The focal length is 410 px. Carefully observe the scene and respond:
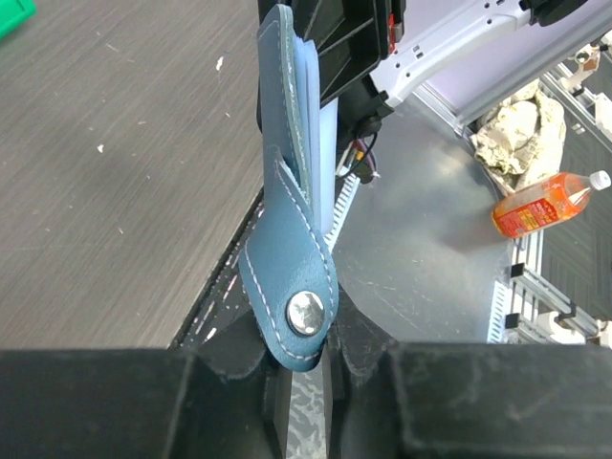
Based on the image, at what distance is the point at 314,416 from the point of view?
51.1 centimetres

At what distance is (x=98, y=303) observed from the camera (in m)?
0.439

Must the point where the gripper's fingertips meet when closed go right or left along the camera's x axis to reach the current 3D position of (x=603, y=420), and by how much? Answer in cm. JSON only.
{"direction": "right", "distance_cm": 2.2}

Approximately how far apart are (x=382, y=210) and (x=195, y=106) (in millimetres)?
334

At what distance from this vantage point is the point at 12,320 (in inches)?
15.66

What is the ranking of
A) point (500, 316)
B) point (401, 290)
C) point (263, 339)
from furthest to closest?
point (500, 316) → point (401, 290) → point (263, 339)

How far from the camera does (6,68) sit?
47.2 cm

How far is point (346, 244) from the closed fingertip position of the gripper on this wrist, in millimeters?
485

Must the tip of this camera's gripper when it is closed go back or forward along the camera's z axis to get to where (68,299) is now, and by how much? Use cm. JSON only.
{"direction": "forward", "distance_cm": 27.8}

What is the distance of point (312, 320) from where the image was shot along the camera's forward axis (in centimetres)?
9.0

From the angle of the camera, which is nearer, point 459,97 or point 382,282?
point 382,282

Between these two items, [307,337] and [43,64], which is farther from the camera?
[43,64]

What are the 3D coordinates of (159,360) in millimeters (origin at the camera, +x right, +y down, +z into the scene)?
(-12, 11, 34)

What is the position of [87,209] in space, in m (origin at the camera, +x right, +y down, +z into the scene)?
(-0.245, -0.022, 0.465)

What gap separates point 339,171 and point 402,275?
0.644 ft

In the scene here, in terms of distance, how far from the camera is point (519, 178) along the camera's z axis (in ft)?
2.870

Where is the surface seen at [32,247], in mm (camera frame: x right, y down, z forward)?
(-282, 18, 426)

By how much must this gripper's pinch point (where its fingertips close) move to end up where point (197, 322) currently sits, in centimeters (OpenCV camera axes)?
(-12.6, 9.0, 33.4)

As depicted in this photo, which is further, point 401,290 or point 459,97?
point 459,97

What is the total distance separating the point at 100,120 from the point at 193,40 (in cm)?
20.2

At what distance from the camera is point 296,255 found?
94 millimetres

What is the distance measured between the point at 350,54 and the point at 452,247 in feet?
1.948

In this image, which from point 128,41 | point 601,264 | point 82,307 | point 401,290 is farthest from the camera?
point 601,264

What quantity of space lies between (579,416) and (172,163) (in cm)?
54.9

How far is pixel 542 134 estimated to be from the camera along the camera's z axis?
0.873 meters

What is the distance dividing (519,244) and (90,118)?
802 millimetres

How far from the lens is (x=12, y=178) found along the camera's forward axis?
1.440 feet
